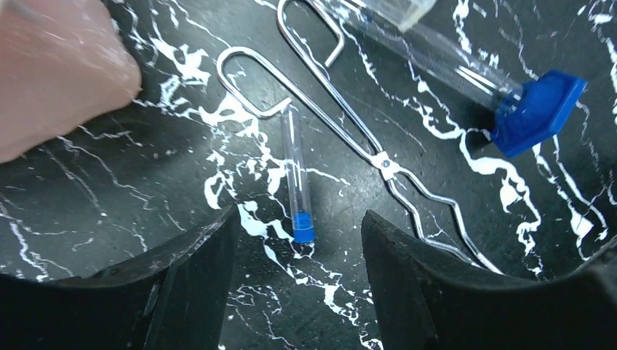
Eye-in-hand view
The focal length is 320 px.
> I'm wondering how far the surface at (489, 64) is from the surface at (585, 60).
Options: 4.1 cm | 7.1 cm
7.1 cm
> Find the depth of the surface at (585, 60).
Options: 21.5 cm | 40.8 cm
21.5 cm
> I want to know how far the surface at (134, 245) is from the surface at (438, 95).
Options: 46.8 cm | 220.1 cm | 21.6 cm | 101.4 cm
21.6 cm
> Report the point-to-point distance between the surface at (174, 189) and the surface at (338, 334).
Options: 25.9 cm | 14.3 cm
14.3 cm
